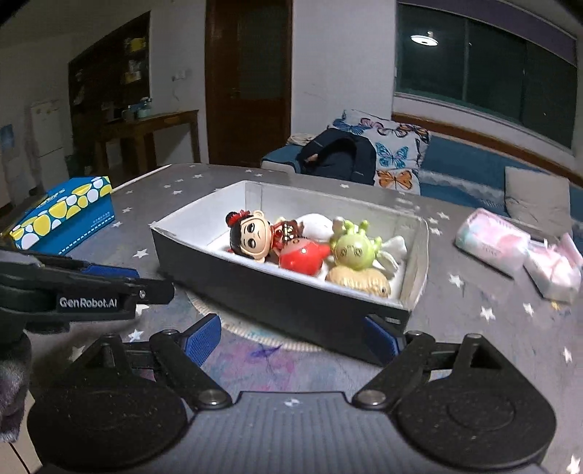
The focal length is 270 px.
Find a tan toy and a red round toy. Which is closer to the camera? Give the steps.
Tan toy: pixel (359, 279), depth: about 26.2 cm
Red round toy: pixel (304, 257), depth: about 29.3 cm
Compare the depths: 26.2 < 29.3
Closer: tan toy
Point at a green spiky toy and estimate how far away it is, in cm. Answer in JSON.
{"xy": [355, 248], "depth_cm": 30.2}
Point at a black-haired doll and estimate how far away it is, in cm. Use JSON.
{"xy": [251, 237], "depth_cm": 31.9}
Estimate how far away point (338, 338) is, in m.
0.226
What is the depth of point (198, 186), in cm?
61.3
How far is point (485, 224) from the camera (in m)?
0.360
